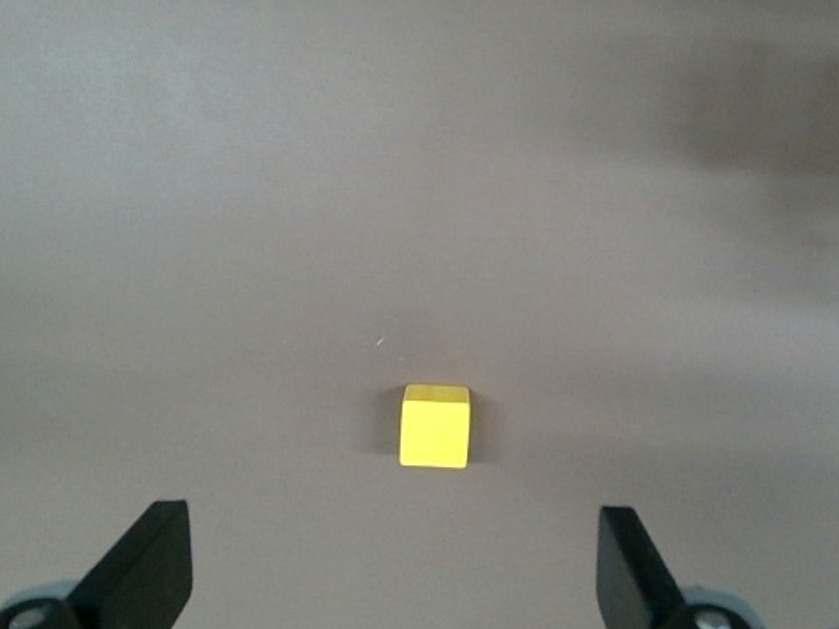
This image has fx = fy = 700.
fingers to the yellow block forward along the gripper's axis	33.4 cm
